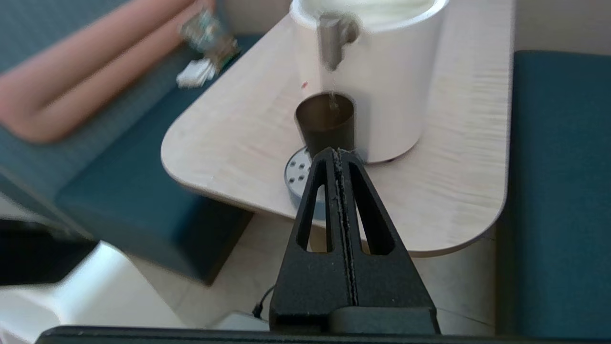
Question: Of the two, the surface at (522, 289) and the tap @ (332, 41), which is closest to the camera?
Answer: the tap @ (332, 41)

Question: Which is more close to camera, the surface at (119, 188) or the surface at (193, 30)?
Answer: the surface at (119, 188)

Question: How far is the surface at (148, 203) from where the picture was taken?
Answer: 92.5 cm

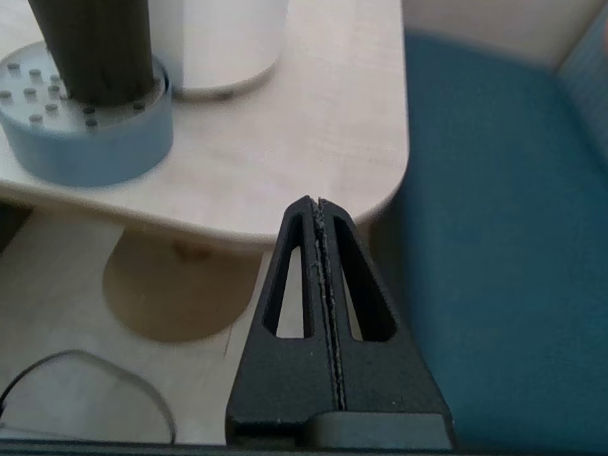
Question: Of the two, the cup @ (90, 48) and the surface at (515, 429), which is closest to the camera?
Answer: the cup @ (90, 48)

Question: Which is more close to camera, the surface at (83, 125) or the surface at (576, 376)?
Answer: the surface at (83, 125)

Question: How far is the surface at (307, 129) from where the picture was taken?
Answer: 38.0 cm

